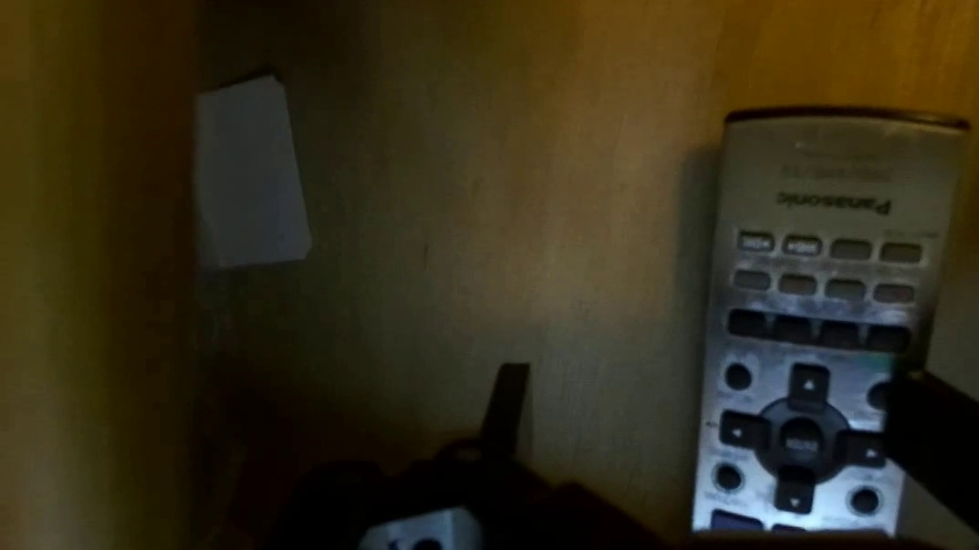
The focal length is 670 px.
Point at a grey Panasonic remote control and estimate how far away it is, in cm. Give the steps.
Pixel: (837, 175)
Edges: (708, 313), (927, 333)
Size in pixels = √((927 − 708)² + (333 − 313)²) = 220 px
True size ≈ 4.8 cm
Distance from the camera = focal length × true size / size in pixels = 670 × 4.8 / 220 = 14.6 cm
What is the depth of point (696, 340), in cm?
18.9
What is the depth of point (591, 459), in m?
0.21
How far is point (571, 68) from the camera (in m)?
0.19
